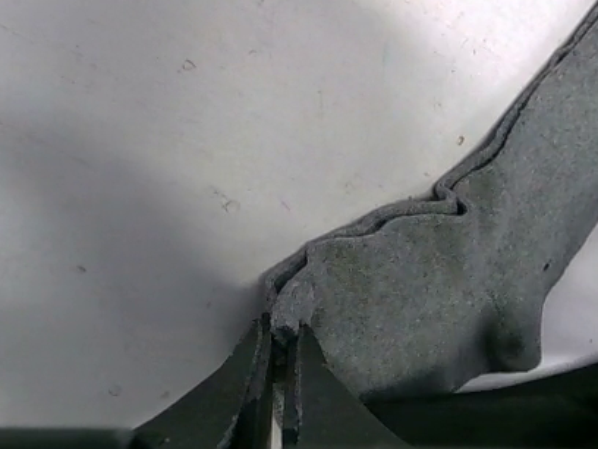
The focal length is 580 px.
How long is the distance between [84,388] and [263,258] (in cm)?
5.4

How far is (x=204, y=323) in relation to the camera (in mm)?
151

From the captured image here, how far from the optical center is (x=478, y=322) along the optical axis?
200mm

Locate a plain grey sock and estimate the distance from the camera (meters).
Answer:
[531,235], 0.195 meters

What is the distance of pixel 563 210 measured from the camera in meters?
0.198

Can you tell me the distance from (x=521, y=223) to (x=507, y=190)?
1.6cm

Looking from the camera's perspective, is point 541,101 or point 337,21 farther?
point 541,101

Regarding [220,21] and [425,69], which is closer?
[220,21]

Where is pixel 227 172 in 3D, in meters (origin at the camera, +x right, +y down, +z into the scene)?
(-0.017, -0.012, 0.136)

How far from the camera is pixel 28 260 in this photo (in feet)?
0.389

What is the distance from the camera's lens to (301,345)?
0.399 ft

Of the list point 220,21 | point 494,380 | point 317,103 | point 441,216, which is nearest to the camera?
point 220,21

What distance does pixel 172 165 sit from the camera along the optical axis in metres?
0.128

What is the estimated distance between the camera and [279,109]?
0.137 meters

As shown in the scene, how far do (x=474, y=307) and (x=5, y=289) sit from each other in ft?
0.473

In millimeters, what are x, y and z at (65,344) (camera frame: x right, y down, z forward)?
(-54, 27, 131)

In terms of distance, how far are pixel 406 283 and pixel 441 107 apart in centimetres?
5.3

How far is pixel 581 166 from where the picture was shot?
193mm
